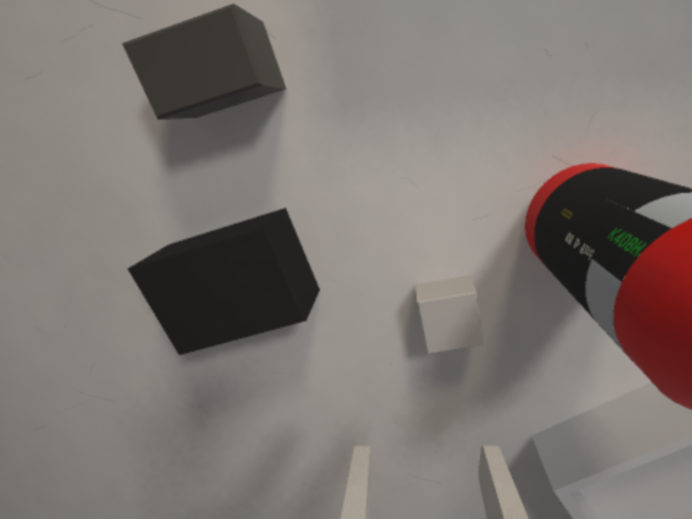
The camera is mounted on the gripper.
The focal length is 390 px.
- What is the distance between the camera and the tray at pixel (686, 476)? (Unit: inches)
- About 9.2 in
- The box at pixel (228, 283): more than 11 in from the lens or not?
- No
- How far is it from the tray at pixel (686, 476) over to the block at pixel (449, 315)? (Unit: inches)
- About 8.3 in
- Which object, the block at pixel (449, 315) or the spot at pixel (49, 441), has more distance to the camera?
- The spot at pixel (49, 441)
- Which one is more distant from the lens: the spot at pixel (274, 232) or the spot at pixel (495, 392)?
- The spot at pixel (495, 392)
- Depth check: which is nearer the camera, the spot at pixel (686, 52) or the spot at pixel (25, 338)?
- The spot at pixel (686, 52)
